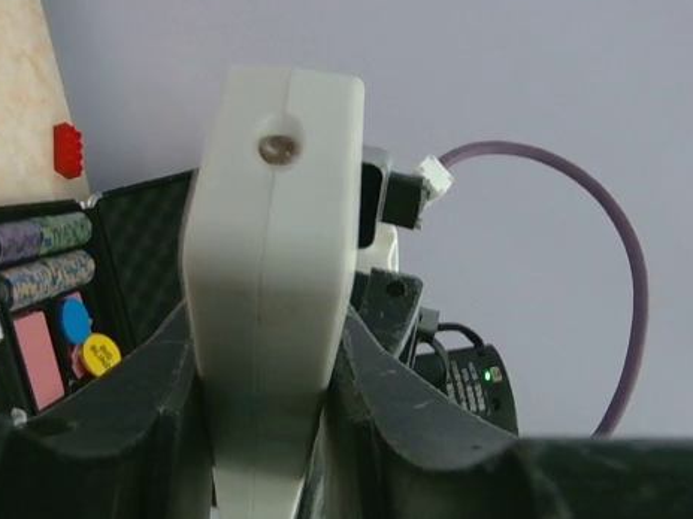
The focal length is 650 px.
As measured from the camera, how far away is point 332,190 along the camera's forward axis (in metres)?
0.082

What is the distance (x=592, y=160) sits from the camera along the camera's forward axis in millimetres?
832

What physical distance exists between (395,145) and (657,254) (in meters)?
0.346

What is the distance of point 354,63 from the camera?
0.844 meters

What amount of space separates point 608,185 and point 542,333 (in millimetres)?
201

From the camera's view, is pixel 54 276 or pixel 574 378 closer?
pixel 54 276

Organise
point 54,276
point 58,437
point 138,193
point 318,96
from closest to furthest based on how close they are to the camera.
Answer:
point 58,437, point 318,96, point 54,276, point 138,193

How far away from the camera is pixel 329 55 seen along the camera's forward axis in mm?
846

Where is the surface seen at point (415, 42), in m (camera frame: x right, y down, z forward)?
(0.087, -0.280, 0.834)

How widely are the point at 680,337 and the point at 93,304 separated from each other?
2.331ft

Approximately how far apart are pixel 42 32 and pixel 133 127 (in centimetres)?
17.3

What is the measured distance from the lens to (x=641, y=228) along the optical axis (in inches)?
32.97

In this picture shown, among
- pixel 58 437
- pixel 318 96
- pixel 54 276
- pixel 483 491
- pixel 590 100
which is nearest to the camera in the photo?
pixel 483 491

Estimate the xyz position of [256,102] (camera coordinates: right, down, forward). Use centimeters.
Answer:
(-1.2, -2.1, 8.6)

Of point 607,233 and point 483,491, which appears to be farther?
point 607,233

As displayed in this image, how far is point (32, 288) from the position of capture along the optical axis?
0.581 metres

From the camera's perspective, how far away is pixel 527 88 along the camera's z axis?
0.829 metres

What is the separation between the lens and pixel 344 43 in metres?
0.842

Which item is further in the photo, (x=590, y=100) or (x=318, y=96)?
(x=590, y=100)

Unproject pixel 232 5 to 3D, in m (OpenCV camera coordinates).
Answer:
(-0.156, -0.347, 0.849)

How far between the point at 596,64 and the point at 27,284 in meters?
0.701

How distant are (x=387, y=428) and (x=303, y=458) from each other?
4.8 cm

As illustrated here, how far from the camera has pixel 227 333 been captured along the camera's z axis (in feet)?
0.288
